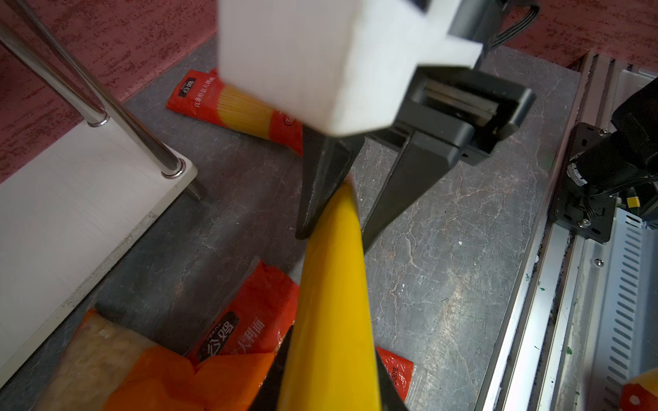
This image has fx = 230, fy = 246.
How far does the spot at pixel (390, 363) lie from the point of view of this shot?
25.4 centimeters.
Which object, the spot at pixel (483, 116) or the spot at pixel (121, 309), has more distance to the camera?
The spot at pixel (121, 309).
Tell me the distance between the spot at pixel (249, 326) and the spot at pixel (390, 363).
15.8 centimeters.
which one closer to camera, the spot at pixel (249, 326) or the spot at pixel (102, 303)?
The spot at pixel (249, 326).
